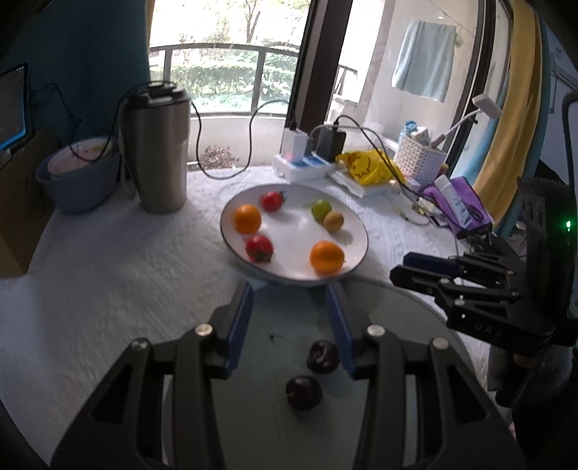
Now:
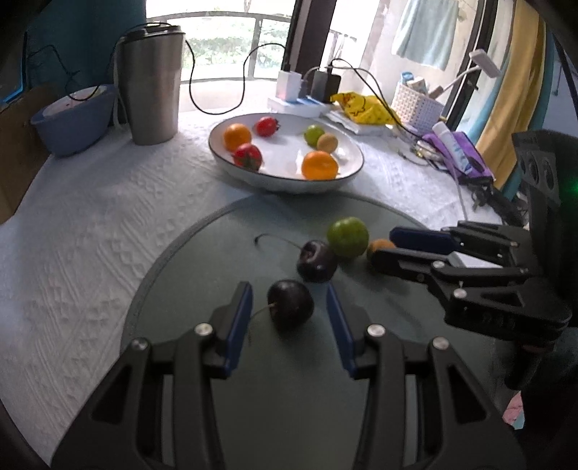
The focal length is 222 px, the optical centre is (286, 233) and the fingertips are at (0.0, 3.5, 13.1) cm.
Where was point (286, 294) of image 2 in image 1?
[301, 387]
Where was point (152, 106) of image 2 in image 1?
[160, 177]
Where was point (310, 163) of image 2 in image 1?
[318, 255]
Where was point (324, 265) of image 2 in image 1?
[330, 360]
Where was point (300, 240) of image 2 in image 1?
[309, 337]
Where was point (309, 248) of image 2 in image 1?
[317, 348]
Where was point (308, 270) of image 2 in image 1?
[317, 367]
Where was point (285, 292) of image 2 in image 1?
[300, 385]
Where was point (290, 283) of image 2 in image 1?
[304, 378]
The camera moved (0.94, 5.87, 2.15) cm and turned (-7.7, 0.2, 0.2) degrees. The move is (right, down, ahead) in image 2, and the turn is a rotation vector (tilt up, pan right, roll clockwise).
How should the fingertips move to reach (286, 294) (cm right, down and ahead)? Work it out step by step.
Match in image 1: (301, 387)
Lens distortion: too large to triangulate
Estimated depth ≈ 12.2 cm
Right of the camera = (x − centre x) × depth ÷ focal length = (286 − 286) × 12.2 ÷ 222 = 0.0 cm
Down from the camera = (y − centre y) × depth ÷ focal length = (294 − 233) × 12.2 ÷ 222 = 3.4 cm
Offset = (right, down, depth) − fingertips = (0.0, 3.4, 12.2) − (0.0, 3.5, 13.1) = (0.0, -0.1, -0.9) cm
Is that point where the fingertips would close? yes
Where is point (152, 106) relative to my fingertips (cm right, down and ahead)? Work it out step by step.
Match in image 1: (160, 177)
Lens distortion: too large to triangulate
Estimated depth ≈ 20.5 cm
Right of the camera ≈ -16.6 cm
Down from the camera ≈ -15.8 cm
Offset = (right, down, depth) − fingertips = (-16.6, -15.8, 20.5) − (0.0, 3.5, 13.1) = (-16.6, -19.3, 7.4) cm
Is that point where the fingertips would close? no
